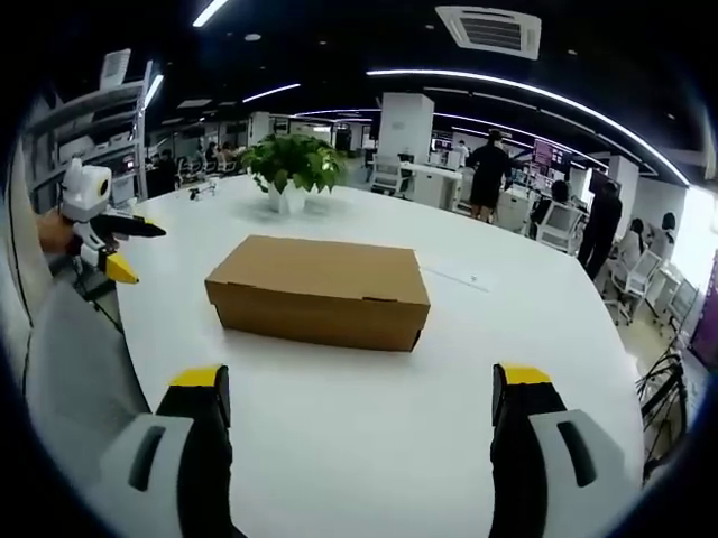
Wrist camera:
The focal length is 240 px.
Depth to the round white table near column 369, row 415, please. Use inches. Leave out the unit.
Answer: 8.9
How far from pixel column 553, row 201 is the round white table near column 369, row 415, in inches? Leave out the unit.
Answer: 100.2
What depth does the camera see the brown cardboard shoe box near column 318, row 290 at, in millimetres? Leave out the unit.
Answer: 277
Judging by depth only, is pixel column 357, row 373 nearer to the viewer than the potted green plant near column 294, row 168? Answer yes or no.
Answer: yes
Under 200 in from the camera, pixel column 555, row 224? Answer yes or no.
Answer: yes
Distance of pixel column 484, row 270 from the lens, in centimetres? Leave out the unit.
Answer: 54.8
